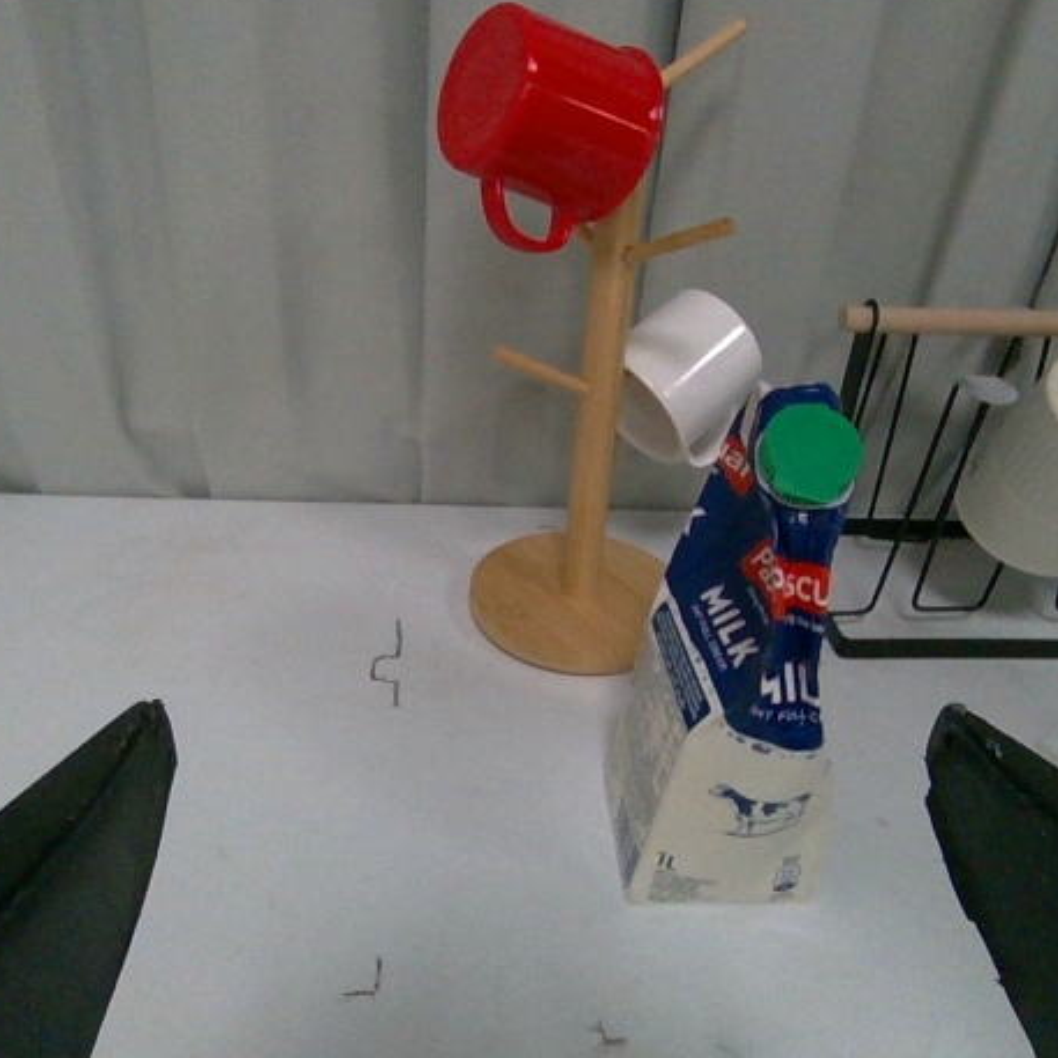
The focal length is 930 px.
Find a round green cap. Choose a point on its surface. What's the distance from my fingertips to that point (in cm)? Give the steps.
Where the fingertips would meet: pixel (529, 711), depth ≈ 10.2 cm
Round green cap: pixel (811, 450), depth ≈ 28.0 cm
Ahead = object depth − fingertip depth = 28.0 − 10.2 = 17.8 cm
Right of the fingertips ≈ 10.1 cm
Down from the fingertips ≈ -4.2 cm
Total distance = √(ahead² + right² + down²) = √(17.8² + 10.1² + (-4.2)²) = 20.9 cm
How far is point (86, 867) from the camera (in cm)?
8.0
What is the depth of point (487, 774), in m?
0.434
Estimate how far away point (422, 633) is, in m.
0.522
